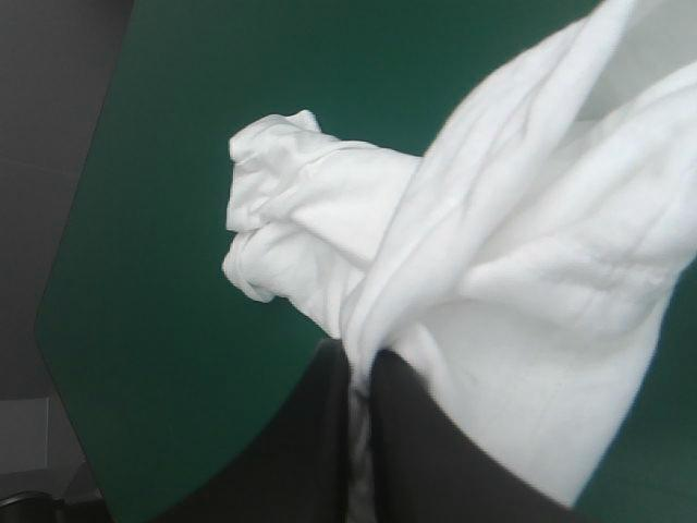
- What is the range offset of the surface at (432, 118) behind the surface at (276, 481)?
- Roughly 25.0 centimeters farther from the camera.
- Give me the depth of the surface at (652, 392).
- Somewhere near 22.0 centimeters.
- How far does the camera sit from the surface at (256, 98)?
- 44.5 centimeters.
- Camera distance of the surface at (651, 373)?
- I'd say 22.2 centimeters.
